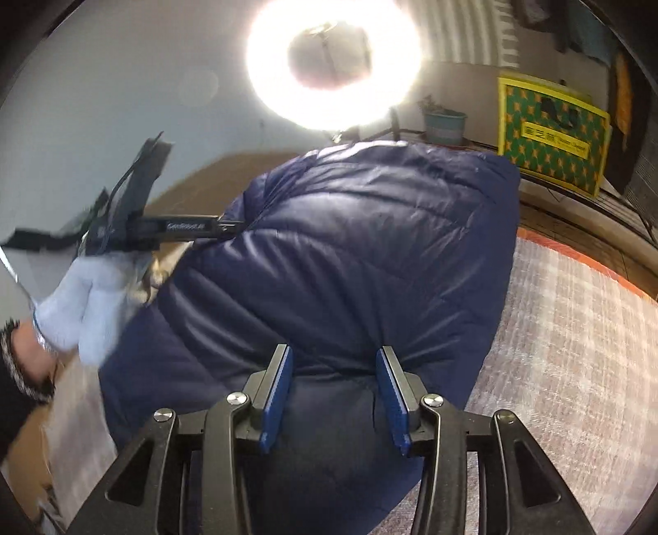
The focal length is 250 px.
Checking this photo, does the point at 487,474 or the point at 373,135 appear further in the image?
the point at 373,135

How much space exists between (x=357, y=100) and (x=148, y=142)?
14.83 inches

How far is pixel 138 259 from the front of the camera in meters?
0.20

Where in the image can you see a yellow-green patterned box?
(551,132)

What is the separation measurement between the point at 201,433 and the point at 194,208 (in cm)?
155.0

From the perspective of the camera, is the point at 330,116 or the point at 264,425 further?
the point at 330,116

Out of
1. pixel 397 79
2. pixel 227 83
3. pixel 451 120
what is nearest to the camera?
pixel 397 79

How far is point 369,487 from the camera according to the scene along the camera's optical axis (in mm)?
79

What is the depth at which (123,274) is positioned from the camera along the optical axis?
0.599ft

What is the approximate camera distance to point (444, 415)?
6.7 cm

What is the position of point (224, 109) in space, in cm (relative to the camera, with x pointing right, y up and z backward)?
(-94.4, 155.0, -171.2)

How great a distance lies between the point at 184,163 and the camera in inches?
74.86

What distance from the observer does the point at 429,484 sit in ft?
0.14

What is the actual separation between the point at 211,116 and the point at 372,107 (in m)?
2.19

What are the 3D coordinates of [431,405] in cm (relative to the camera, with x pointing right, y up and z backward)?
(3.3, -4.0, -7.2)

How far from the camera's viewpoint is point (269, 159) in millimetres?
1645

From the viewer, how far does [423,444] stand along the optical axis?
0.206ft

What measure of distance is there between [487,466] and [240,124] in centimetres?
236.4
